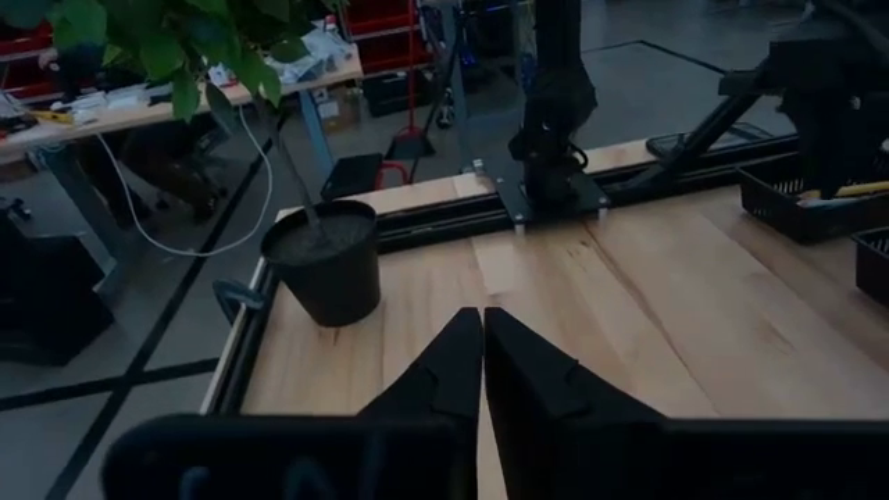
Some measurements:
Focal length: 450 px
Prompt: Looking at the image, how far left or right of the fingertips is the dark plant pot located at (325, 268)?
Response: I'd say 13cm to the left.

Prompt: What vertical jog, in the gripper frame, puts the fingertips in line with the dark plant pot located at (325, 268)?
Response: Move the gripper 10cm down.

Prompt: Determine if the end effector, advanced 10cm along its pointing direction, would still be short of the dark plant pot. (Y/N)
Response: Y

